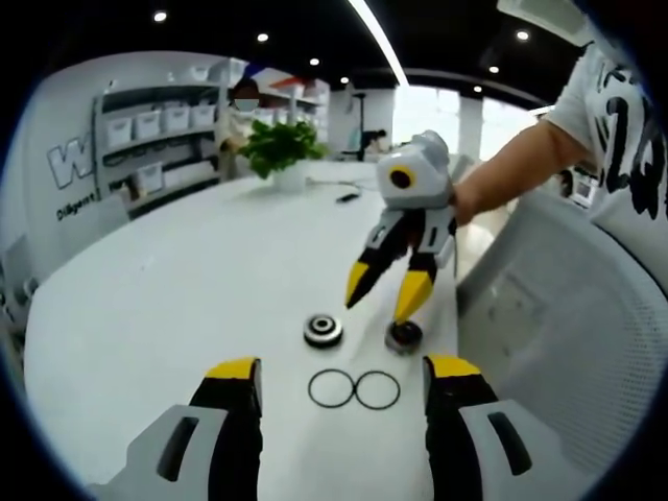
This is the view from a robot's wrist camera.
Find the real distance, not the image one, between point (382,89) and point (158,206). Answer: 4900 millimeters
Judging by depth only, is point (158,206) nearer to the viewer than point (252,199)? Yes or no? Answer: No
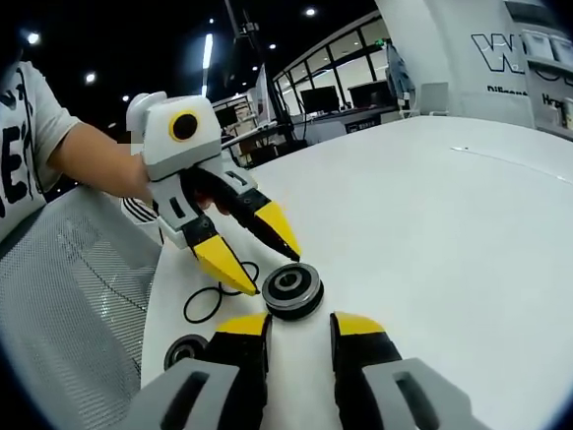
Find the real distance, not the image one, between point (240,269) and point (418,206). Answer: 192 millimeters
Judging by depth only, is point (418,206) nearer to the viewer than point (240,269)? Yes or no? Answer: No
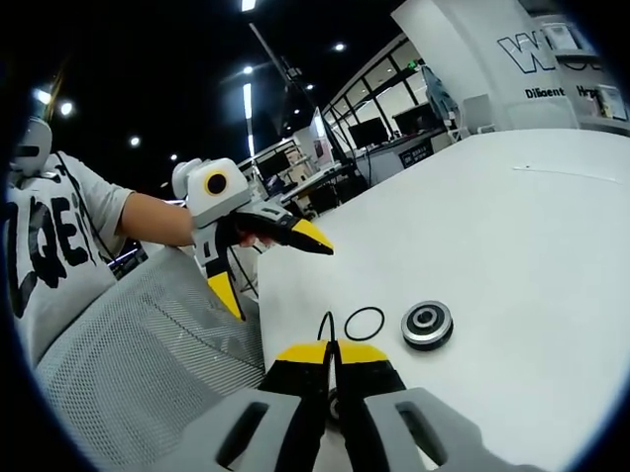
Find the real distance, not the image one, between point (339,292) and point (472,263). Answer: 168 millimeters
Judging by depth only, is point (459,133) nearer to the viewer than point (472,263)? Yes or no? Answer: No
